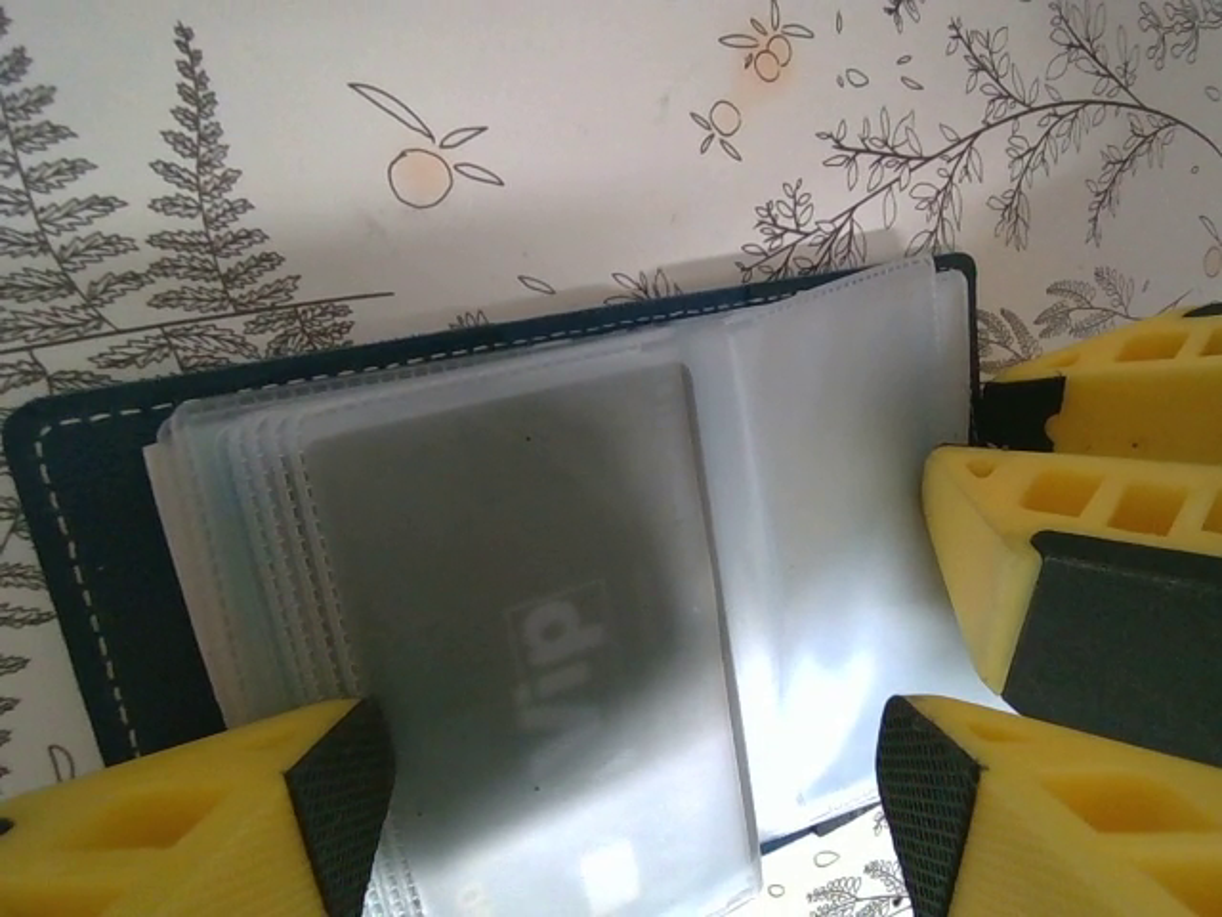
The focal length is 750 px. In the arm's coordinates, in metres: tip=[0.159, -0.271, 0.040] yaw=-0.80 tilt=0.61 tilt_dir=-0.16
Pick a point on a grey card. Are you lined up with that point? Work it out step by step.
Grey card: pixel (535, 631)
Going straight down, the gripper lands at: (566, 679)
Error right in the image: about -0.005 m
Error up in the image: about 0.008 m
Image right, in the arm's axes = (cos(yaw), sin(yaw)) = (cos(-0.80), sin(-0.80)) = (0.697, -0.717)
Image up, in the arm's axes = (-sin(yaw), cos(yaw)) = (0.717, 0.697)
Move = error right * image right + error up * image up = -0.005 * (0.697, -0.717) + 0.008 * (0.717, 0.697) = (0.002, 0.009) m
Target = tip + move = (0.159, -0.271) + (0.002, 0.009) = (0.161, -0.262) m
Distance to move = sqrt(0.002^2 + 0.009^2) = 0.009 m
Lined up (within 0.02 m)? 0.009 < 0.02, so yes
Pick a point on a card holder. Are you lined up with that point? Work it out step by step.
Card holder: pixel (77, 556)
Going straight down, the gripper lands at: (566, 679)
Error right in the image: about -0.060 m
Error up in the image: about 0.025 m
Image right, in the arm's axes = (cos(yaw), sin(yaw)) = (cos(-0.80), sin(-0.80)) = (0.697, -0.717)
Image up, in the arm's axes = (-sin(yaw), cos(yaw)) = (0.717, 0.697)
Move = error right * image right + error up * image up = -0.060 * (0.697, -0.717) + 0.025 * (0.717, 0.697) = (-0.024, 0.060) m
Target = tip + move = (0.159, -0.271) + (-0.024, 0.060) = (0.135, -0.211) m
Distance to move = sqrt((-0.024)^2 + 0.060^2) = 0.065 m
Lined up (within 0.02 m)? 0.065 >= 0.02, so no
